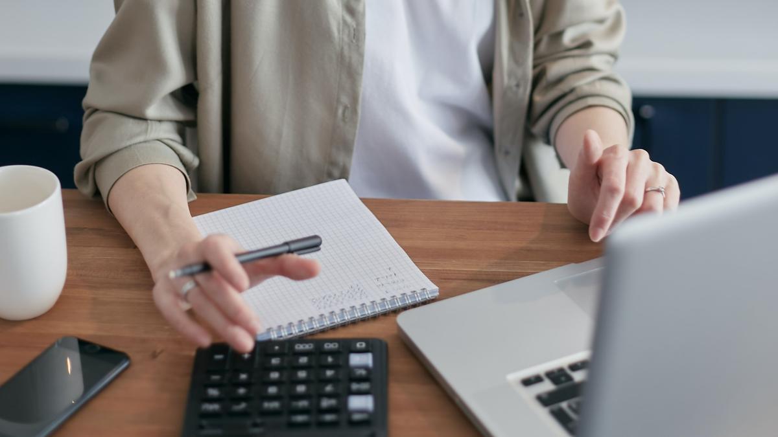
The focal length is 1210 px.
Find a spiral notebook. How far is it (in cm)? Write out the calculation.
Pixel: (341, 259)
Opposite edges: (197, 217), (432, 298)
Size in pixels = √((432 - 197)² + (298 - 217)²) = 249 px
True size ≈ 22.0 cm
Depth = focal length · true size / size in pixels = 1210 · 22.0 / 249 = 106.9 cm
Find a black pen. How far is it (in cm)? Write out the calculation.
Pixel: (257, 255)
Opposite edges: (168, 275), (319, 241)
Size in pixels = √((319 - 168)² + (275 - 241)²) = 155 px
True size ≈ 12.1 cm
Depth = focal length · true size / size in pixels = 1210 · 12.1 / 155 = 94.5 cm
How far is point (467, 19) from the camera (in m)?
1.367
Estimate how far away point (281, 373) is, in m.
0.917
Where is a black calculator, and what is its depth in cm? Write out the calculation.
Pixel: (289, 390)
Opposite edges: (188, 397), (386, 383)
Size in pixels = √((386 - 188)² + (397 - 383)²) = 198 px
True size ≈ 14.7 cm
Depth = focal length · true size / size in pixels = 1210 · 14.7 / 198 = 89.8 cm
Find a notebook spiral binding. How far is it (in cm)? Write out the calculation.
Pixel: (351, 315)
Opposite edges: (271, 335), (437, 292)
Size in pixels = √((437 - 271)² + (335 - 292)²) = 171 px
True size ≈ 14.2 cm
Depth = focal length · true size / size in pixels = 1210 · 14.2 / 171 = 100.5 cm
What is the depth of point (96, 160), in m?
1.161
